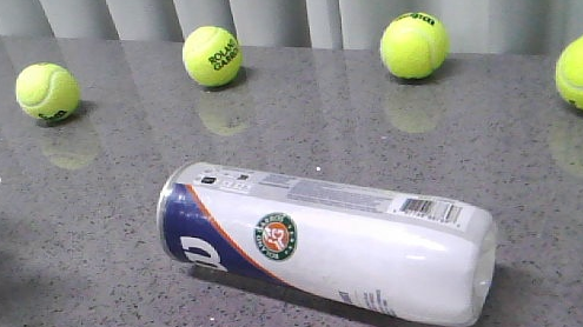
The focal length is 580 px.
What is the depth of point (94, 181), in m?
0.561
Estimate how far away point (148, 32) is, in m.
0.880
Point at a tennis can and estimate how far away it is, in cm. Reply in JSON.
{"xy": [410, 257], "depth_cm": 30.5}
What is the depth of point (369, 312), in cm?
36.6
